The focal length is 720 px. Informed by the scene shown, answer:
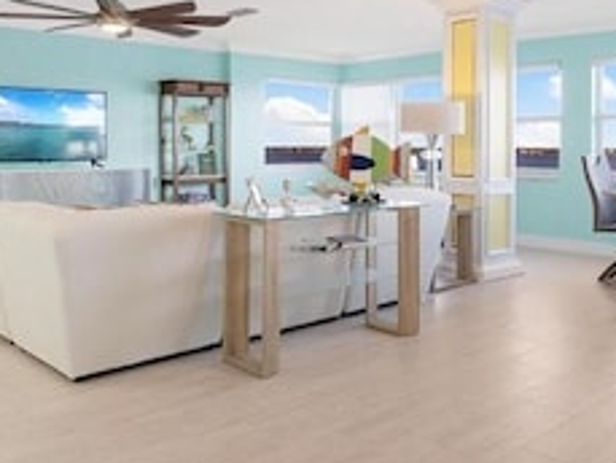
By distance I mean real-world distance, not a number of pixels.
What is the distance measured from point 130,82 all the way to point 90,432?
19.6 ft

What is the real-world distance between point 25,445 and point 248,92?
6.85 m

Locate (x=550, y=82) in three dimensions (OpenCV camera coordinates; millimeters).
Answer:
(2686, -1659, 7504)

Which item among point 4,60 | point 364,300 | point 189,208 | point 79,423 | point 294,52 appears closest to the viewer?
point 79,423

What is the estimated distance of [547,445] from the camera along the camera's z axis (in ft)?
8.87

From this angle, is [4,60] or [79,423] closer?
[79,423]

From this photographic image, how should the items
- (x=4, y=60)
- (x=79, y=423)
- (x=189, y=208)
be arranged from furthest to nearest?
(x=4, y=60) > (x=189, y=208) > (x=79, y=423)

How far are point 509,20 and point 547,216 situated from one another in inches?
98.4

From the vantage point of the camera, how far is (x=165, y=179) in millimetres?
8618

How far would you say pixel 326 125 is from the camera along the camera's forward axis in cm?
1011

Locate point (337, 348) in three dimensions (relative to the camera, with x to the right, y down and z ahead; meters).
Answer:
(0.19, 0.62, 4.04)

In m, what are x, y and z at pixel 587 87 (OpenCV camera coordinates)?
(2.92, -1.51, 7.04)

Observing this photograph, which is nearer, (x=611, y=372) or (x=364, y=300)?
(x=611, y=372)

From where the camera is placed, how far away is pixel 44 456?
2.78m

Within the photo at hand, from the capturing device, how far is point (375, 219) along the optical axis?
4573 millimetres

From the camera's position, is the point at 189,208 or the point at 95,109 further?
the point at 95,109

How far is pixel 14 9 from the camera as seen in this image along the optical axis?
6655 mm

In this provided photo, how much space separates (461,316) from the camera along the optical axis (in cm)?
469

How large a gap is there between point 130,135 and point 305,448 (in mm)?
6225

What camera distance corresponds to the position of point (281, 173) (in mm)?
9660

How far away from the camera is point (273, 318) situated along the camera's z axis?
3540 mm

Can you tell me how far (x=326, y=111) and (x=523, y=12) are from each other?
4115 millimetres

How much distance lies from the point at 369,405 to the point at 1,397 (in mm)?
1627
